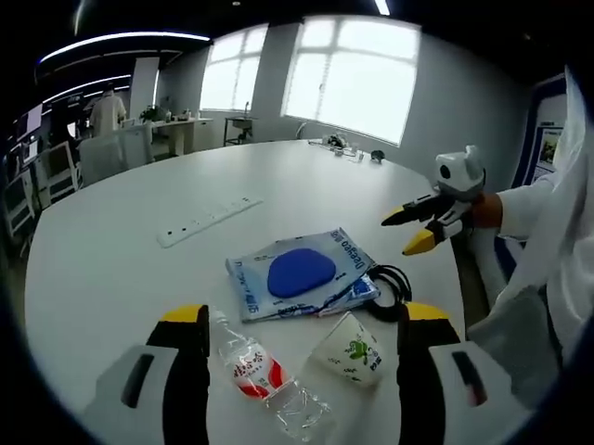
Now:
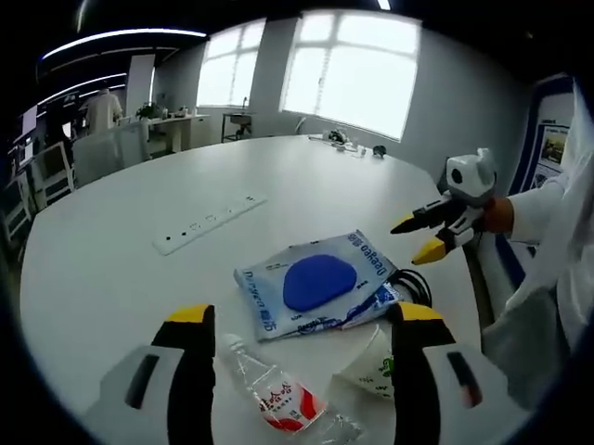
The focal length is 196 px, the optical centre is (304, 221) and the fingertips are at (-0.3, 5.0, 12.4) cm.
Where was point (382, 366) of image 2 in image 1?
[349, 348]
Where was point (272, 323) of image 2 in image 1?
[255, 306]
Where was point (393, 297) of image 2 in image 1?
[370, 288]
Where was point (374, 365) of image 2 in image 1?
[341, 347]
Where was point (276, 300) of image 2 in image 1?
[260, 287]
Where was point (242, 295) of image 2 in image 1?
[231, 282]
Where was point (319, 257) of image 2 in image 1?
[302, 250]
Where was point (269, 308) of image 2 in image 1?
[254, 293]
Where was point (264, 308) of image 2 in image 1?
[249, 293]
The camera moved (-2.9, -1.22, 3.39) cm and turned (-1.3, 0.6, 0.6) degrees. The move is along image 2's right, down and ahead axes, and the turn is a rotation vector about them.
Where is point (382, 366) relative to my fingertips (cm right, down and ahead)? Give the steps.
Match in image 1: (349, 348)
Lens distortion: too large to triangulate
Depth ≈ 13.7 cm
Right of the camera ≈ 7.5 cm
Down from the camera ≈ 13.9 cm
From the fingertips = (right, down, depth) - fingertips = (7.5, 13.9, 13.7) - (-0.3, 5.0, 12.4) = (7.8, 8.9, 1.3) cm
Between the fingers? no
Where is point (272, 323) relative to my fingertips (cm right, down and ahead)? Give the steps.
Match in image 1: (255, 306)
Lens distortion: too large to triangulate
Depth ≈ 21.2 cm
Right of the camera ≈ -3.8 cm
Down from the camera ≈ 12.4 cm
From the fingertips = (right, down, depth) - fingertips = (-3.8, 12.4, 21.2) - (-0.3, 5.0, 12.4) = (-3.5, 7.4, 8.8) cm
Between the fingers? no
